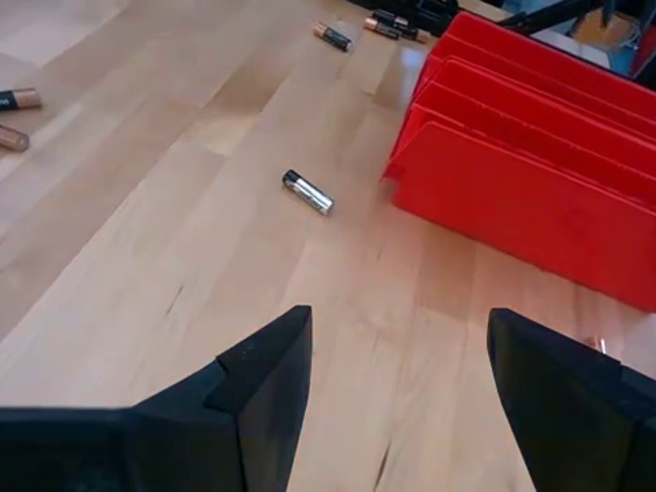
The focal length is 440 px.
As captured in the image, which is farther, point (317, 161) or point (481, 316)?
point (317, 161)

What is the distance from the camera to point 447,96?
0.40 m

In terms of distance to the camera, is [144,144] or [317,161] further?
[317,161]

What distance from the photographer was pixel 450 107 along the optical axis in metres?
0.40

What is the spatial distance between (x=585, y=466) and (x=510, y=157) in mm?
282

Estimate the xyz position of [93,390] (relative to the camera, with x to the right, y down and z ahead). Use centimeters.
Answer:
(-13.7, 8.4, 26.2)

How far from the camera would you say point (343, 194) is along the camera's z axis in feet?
1.30

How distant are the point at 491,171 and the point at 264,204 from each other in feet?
0.60

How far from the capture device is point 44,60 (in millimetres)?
414

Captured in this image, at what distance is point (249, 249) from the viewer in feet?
1.12

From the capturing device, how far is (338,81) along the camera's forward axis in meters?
0.50

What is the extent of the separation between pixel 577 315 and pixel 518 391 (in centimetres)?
33.9

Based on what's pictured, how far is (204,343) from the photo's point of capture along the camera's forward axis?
0.29 meters

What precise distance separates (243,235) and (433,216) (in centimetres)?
16.5

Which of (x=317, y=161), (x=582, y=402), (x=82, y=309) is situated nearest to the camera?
(x=582, y=402)

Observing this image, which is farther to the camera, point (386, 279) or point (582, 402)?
point (386, 279)

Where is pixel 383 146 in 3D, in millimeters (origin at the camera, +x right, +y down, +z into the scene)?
(56, -100, 448)

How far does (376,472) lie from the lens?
266 millimetres

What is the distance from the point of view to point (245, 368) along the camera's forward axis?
7.3 centimetres

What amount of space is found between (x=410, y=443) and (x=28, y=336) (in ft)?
0.80

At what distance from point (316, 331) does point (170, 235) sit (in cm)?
13.0

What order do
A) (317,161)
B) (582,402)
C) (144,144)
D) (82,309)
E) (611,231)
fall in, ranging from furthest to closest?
(317,161) > (144,144) > (611,231) > (82,309) > (582,402)

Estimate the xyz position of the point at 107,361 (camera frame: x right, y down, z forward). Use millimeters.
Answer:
(-134, 70, 273)
